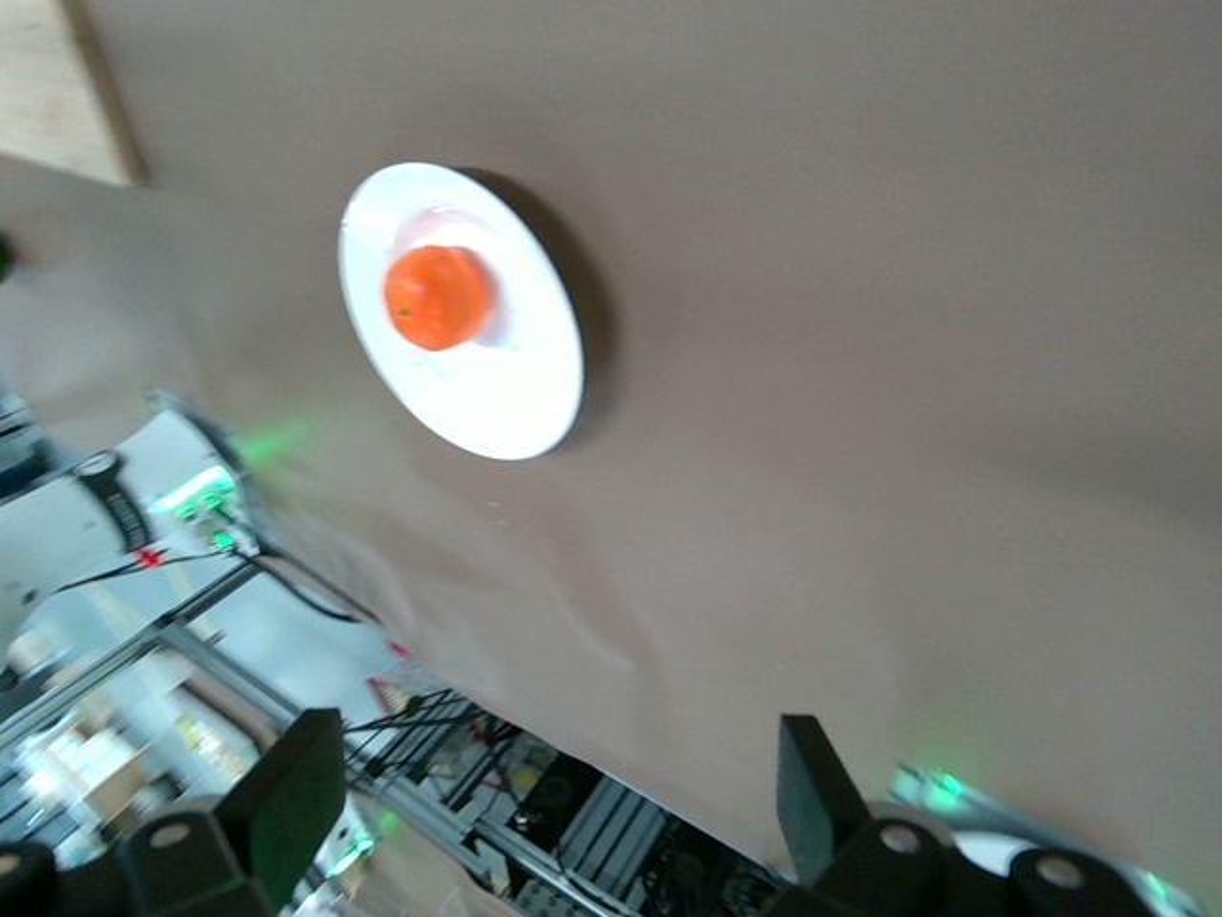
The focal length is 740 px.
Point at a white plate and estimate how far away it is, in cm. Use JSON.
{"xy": [499, 392], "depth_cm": 56.9}
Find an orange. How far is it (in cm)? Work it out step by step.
Pixel: (434, 291)
Opposite edges: (384, 298), (489, 298)
Apparent span = 489 - 384 = 105 px
Real span: about 7.2 cm
Distance from the camera = focal length * real span / apparent span = 740 * 7.2 / 105 = 50.7 cm
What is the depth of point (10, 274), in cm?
108.5
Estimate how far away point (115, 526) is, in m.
0.880
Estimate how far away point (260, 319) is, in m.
0.747
